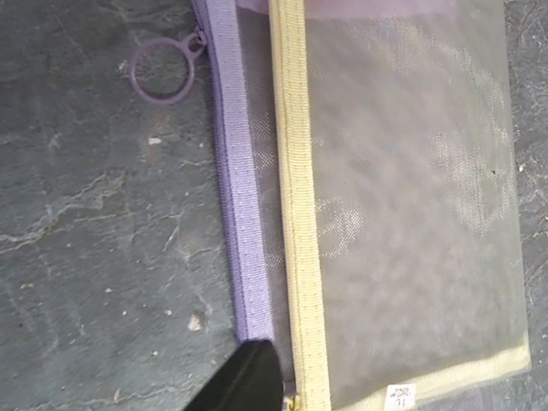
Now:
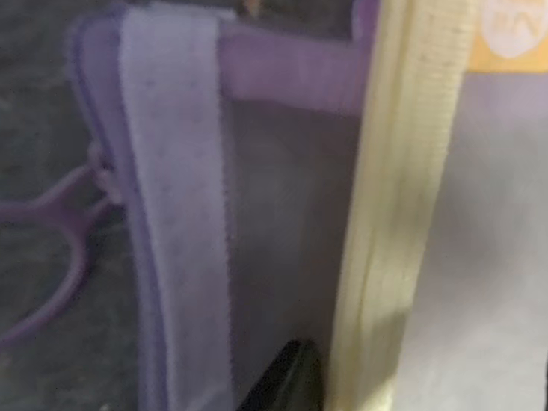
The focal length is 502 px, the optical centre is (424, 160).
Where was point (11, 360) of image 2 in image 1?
[169, 115]
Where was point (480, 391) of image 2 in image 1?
[377, 165]
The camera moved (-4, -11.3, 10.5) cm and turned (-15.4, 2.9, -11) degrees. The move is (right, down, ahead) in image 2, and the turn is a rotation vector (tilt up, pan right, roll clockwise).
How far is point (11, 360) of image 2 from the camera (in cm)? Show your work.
Match in image 1: (169, 115)
Lens distortion: small, but non-square pixels can throw off triangulation
Depth ~ 7.2 cm
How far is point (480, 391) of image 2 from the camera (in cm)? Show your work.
Match in image 1: (377, 165)
Lens distortion: small, but non-square pixels can throw off triangulation
Depth ~ 11.5 cm
